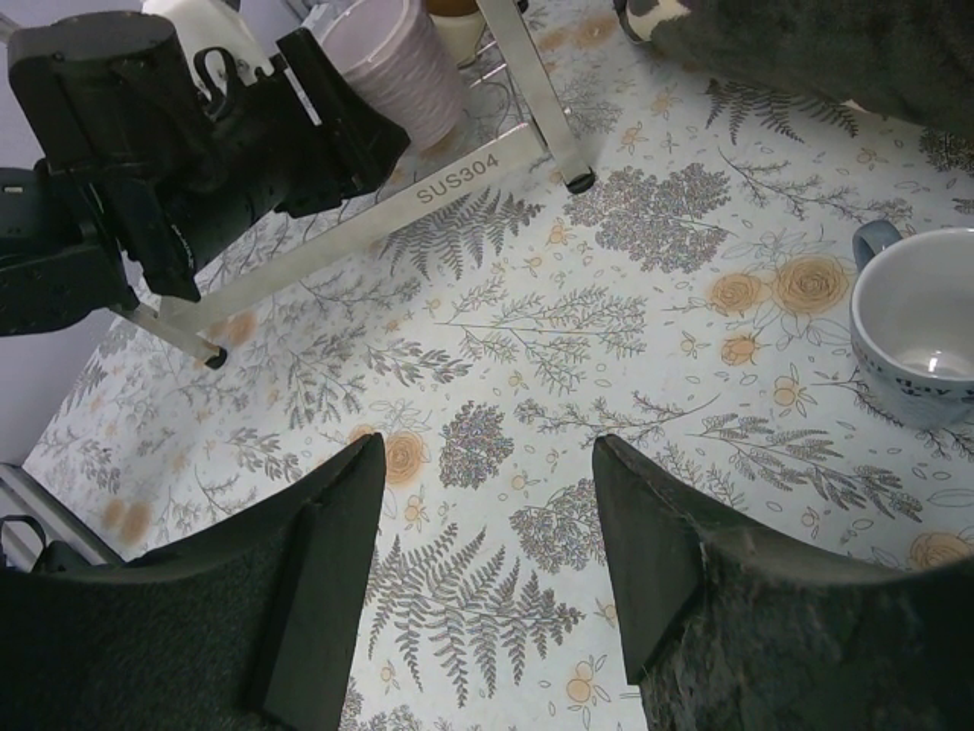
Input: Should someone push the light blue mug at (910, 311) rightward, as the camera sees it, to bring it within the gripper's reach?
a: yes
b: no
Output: b
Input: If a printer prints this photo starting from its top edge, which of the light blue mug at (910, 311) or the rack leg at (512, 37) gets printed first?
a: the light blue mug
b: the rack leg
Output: b
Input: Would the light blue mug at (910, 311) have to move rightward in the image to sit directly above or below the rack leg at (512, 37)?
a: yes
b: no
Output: b
